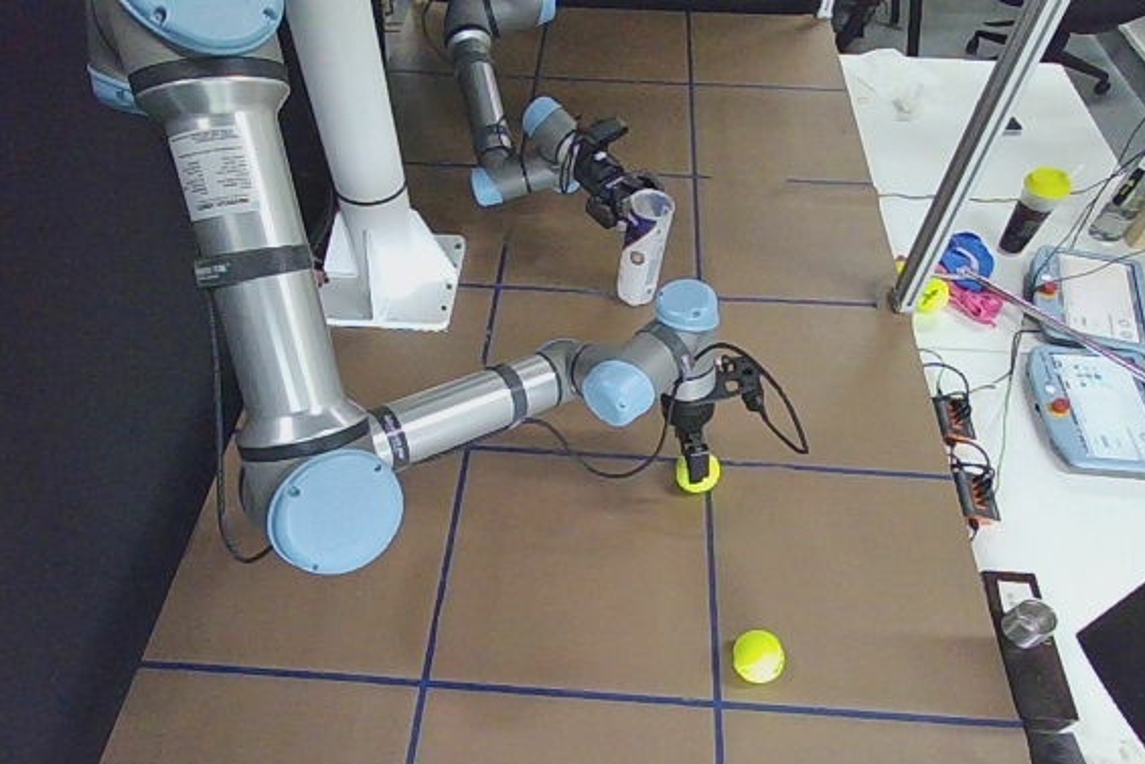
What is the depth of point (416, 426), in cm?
84.8
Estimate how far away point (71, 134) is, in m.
0.911
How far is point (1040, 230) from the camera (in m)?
1.674
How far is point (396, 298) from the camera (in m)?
1.422
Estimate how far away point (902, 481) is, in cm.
121.8
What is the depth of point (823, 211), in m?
1.627
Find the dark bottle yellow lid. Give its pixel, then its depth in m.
(1042, 187), 1.561 m
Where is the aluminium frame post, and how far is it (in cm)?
(1034, 35), 101.6 cm
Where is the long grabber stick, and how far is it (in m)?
(1115, 355), 1.473 m
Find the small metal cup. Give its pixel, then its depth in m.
(1026, 623), 1.083 m
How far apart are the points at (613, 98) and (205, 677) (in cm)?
161.6
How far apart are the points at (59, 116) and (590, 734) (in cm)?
99.4
